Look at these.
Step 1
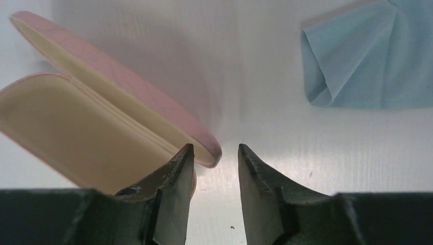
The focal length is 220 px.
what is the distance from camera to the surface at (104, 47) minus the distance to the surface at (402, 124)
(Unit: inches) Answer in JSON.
{"answer_in": 1.2}

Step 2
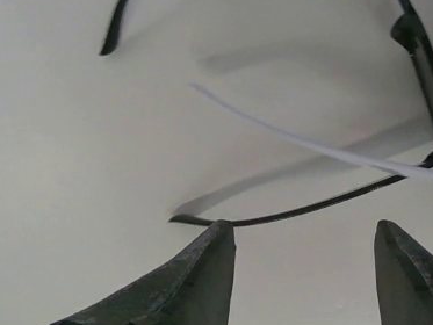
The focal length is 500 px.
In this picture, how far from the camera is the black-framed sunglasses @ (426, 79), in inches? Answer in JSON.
{"answer_in": 8.7}

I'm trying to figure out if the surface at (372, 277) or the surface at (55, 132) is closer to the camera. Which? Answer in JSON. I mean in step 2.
{"answer": "surface at (372, 277)"}

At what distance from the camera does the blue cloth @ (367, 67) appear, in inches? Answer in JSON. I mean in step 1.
{"answer_in": 5.6}

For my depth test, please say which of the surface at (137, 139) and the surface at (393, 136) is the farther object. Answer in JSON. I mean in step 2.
{"answer": "surface at (137, 139)"}

